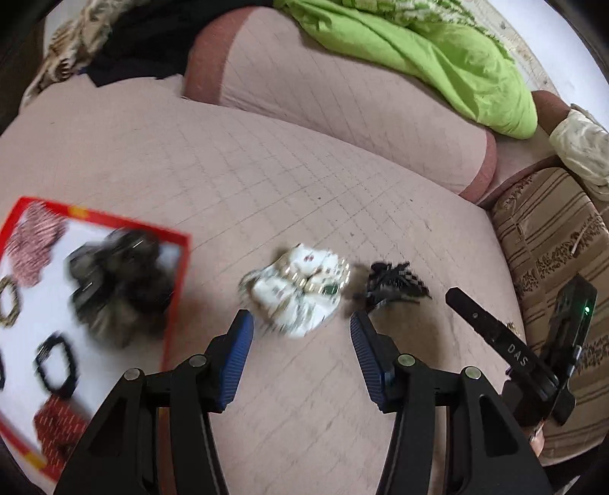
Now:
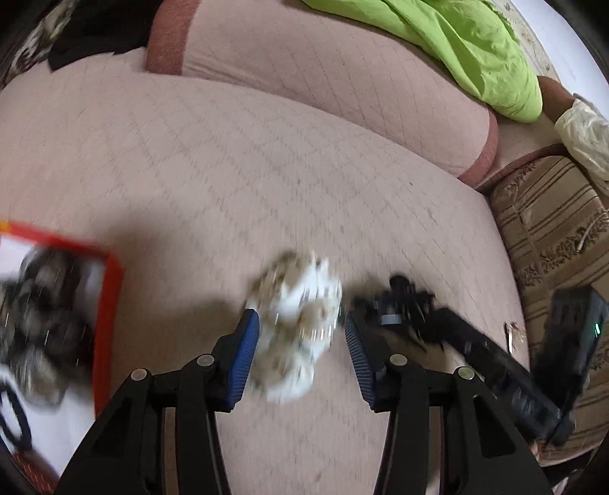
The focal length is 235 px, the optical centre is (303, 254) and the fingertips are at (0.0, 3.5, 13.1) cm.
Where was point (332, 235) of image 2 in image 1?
[344, 238]
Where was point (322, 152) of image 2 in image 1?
[337, 175]
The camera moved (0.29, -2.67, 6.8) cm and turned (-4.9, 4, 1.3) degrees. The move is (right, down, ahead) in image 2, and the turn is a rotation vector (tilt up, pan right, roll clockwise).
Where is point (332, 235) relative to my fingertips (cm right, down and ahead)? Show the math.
In image 1: (344, 238)
Lens distortion: small
Without the rotation = (344, 238) rotated by (4.9, -4, -1.3) degrees = (327, 217)
Disparity in y = 217 - 235 = -18 px
Pixels from centre = 217 - 254 = -37 px
Depth = (focal length * move down - pixels from centre * move ahead) / disparity = (235 * (-2.67) - (-37) * 6.8) / (-18) = (-627.45 - (-251.6)) / (-18) = -375.85 / (-18) = 20.9 cm
Right of the camera = (x - centre x) * depth / focal length = (332 - 303) * 20.9 / 235 = 2.6 cm
Down from the camera = (y - centre y) * depth / focal length = (235 - 254) * 20.9 / 235 = -1.7 cm
From the fingertips = (right, down, depth) - fingertips = (2.6, -1.7, 20.9) - (0.0, 3.5, 13.1) = (2.6, -5.2, 7.8) cm
Would the fingertips close on that exact spot? no
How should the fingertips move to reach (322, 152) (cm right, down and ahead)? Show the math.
In image 1: (337, 175)
Lens distortion: small
Without the rotation = (337, 175) rotated by (4.9, -4, -1.3) degrees = (319, 152)
Disparity in x = 319 - 322 = -3 px, too small to triangulate
Estimated depth: about 25.5 cm
Right of the camera: about 2.3 cm
Down from the camera: about -11.9 cm
From the fingertips = (right, down, depth) - fingertips = (2.3, -11.9, 25.5) - (0.0, 3.5, 13.1) = (2.3, -15.4, 12.4) cm
Would the fingertips close on that exact spot? no
